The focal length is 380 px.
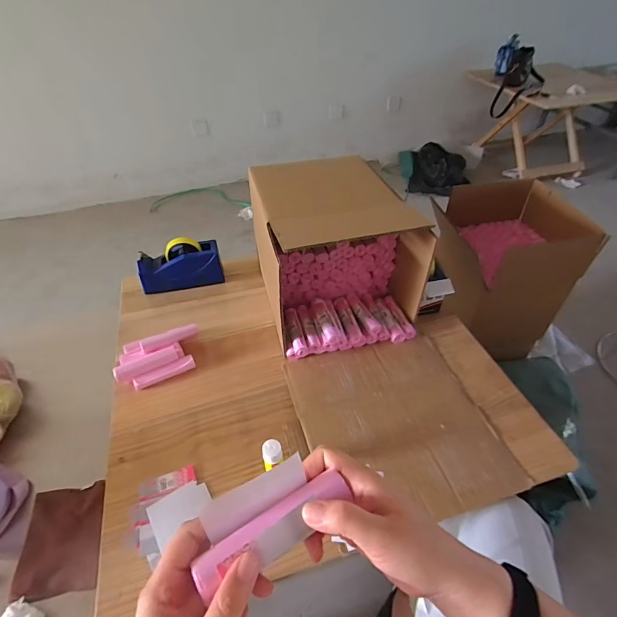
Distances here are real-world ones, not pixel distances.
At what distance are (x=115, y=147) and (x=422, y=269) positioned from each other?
6.939 feet

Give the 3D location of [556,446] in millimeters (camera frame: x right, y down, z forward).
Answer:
(426, 236, 651)

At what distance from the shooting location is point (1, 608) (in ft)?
1.835

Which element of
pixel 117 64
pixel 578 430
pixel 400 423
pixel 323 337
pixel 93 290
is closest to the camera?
pixel 400 423

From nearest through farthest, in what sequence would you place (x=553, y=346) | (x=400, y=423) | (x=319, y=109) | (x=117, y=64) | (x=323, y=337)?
1. (x=400, y=423)
2. (x=323, y=337)
3. (x=553, y=346)
4. (x=117, y=64)
5. (x=319, y=109)

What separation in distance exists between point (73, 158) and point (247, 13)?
4.085 ft

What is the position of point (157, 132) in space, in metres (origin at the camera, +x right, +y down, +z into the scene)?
(-0.870, -1.014, 2.181)

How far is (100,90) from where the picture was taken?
2058 mm

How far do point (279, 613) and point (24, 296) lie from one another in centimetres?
163.1

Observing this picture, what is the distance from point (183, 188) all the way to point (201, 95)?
0.537 metres

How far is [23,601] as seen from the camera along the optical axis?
552 millimetres

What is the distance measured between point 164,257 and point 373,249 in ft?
1.659

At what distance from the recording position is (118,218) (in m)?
2.188

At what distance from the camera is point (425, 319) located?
882 millimetres

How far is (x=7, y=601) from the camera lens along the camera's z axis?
566 millimetres

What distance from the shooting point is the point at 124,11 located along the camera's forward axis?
1.884 m

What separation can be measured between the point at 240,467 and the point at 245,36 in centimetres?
226.3

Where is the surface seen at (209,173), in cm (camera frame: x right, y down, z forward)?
(-60.8, -82.8, 232.5)

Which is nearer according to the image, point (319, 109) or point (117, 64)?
point (117, 64)

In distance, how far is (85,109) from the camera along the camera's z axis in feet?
6.730

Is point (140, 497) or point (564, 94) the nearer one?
point (140, 497)

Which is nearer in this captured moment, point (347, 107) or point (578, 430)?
point (578, 430)

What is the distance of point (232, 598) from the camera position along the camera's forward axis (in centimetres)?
23.4
